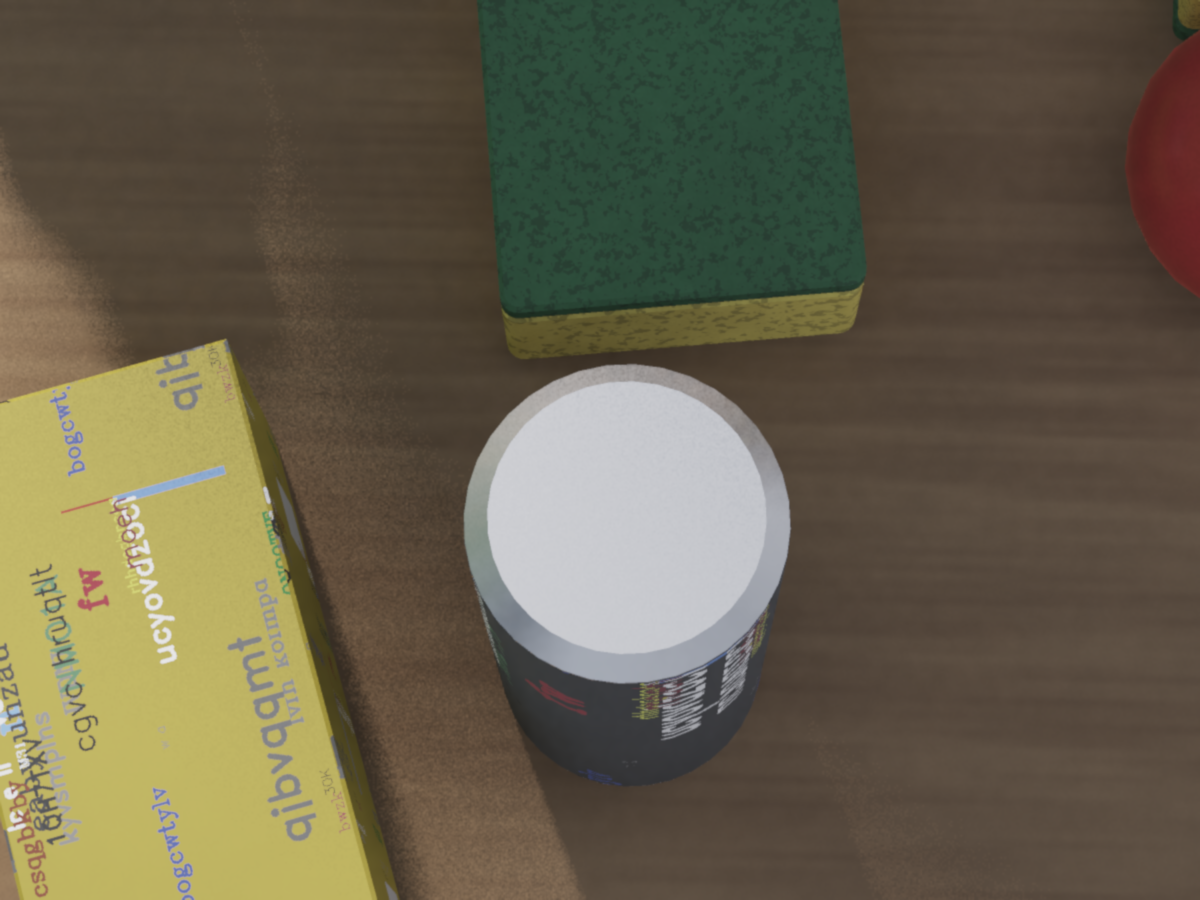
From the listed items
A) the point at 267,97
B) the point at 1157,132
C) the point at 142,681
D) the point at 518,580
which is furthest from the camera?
the point at 267,97

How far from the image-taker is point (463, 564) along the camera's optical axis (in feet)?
2.00

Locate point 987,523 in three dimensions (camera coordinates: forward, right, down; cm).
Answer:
(61.2, 8.0, 1.5)

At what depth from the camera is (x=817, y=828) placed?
59.7 cm

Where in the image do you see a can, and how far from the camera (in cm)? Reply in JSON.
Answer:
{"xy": [628, 568], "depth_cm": 47.4}

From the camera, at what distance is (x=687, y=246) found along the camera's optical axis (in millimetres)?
588

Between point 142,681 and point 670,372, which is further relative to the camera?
point 142,681

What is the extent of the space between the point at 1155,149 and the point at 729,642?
0.554ft

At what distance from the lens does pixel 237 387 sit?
1.785ft

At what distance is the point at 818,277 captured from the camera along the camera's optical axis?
58.6 centimetres

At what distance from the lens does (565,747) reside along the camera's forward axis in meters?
0.56

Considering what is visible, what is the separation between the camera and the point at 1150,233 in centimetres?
59.5

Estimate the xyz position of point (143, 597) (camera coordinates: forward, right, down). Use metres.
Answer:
(0.534, -0.083, 0.027)

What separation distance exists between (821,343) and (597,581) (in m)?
0.16

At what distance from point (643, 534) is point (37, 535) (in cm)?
12.6

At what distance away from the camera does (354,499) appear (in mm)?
615

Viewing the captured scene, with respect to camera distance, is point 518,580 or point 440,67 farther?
point 440,67

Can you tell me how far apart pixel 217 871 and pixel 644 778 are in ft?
0.32
